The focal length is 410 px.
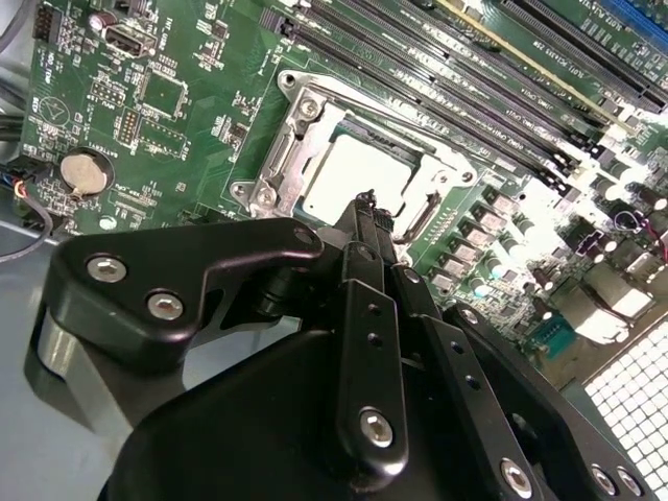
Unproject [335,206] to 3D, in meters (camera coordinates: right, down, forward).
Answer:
(0.001, -0.020, 0.196)

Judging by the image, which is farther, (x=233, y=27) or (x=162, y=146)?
(x=162, y=146)

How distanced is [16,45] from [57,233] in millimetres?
85

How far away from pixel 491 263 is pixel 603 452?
0.474 feet

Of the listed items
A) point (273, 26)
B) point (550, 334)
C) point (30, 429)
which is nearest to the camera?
point (30, 429)

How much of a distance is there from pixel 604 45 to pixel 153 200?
211 mm

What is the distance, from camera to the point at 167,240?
0.086 meters

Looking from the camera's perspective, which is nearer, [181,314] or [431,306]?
[181,314]

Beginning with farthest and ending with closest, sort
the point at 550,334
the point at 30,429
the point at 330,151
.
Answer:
the point at 550,334
the point at 330,151
the point at 30,429

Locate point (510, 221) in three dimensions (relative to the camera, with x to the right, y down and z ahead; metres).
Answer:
(0.092, -0.014, 0.213)

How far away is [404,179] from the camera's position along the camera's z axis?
0.190 m

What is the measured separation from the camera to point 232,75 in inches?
6.76

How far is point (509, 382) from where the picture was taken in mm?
100

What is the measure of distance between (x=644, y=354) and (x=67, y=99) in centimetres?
29.6

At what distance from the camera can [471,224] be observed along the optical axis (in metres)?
0.210

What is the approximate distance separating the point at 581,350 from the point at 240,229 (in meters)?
0.222

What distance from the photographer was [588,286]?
0.738 ft

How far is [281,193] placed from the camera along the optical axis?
192 mm

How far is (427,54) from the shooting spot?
0.167m

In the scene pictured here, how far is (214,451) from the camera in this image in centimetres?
5.8

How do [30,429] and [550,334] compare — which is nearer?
[30,429]

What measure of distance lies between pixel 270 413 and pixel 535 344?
23.6cm

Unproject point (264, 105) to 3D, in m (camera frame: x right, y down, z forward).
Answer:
(-0.030, -0.062, 0.178)
